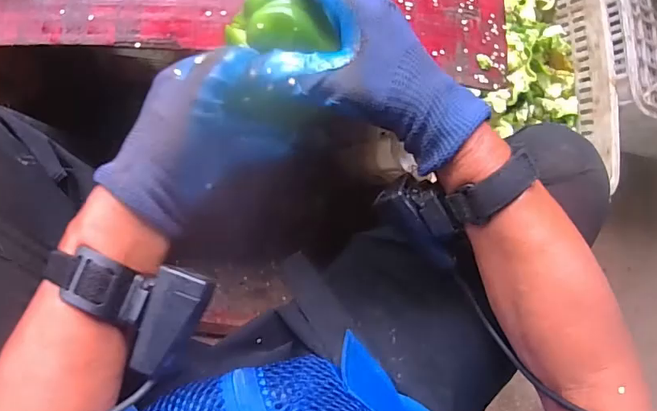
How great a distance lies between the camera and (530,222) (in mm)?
298

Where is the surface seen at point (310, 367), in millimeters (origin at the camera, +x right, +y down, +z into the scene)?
(-10, 105, 310)

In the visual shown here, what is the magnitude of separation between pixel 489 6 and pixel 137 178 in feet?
1.306

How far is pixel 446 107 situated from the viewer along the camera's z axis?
305mm

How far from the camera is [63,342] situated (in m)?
0.250

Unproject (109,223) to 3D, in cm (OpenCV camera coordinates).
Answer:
(-12.9, 1.0, 27.3)

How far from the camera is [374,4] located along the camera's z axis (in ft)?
0.973

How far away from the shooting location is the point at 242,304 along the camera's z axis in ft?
2.455

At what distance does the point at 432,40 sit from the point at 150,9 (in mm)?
265

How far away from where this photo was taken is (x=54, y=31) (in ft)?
1.182

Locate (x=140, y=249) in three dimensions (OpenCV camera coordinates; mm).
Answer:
(-115, 27, 287)

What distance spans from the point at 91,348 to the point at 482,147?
271 mm

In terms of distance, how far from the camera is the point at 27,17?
35.2 cm

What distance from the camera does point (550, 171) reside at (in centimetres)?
36.5

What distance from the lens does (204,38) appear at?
1.308 feet

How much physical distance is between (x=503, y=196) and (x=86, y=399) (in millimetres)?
286
